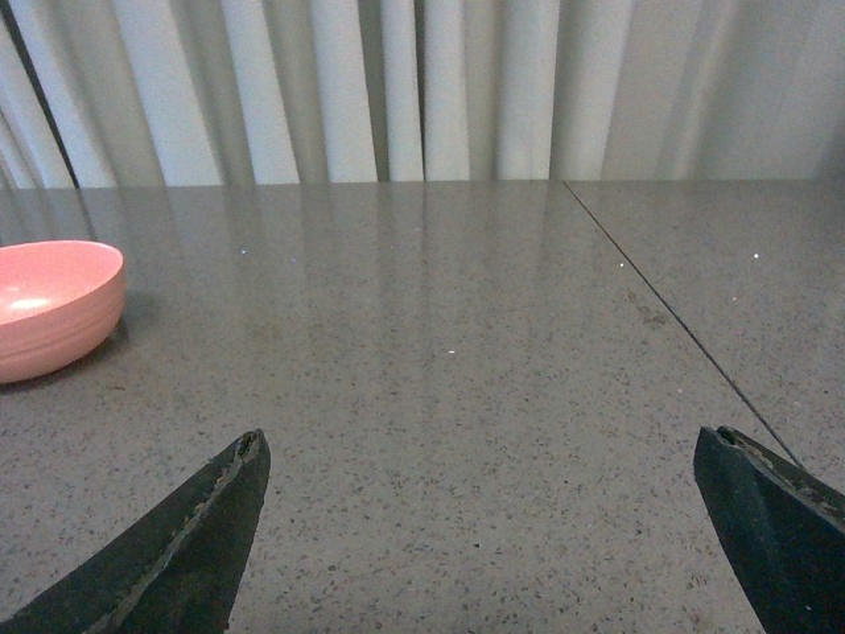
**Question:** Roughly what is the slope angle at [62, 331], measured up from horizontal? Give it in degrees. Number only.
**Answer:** 71

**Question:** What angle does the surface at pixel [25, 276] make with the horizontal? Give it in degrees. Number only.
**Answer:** 73

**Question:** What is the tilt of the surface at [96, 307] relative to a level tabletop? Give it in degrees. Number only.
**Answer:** 74

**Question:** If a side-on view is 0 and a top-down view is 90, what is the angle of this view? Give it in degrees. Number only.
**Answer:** 29

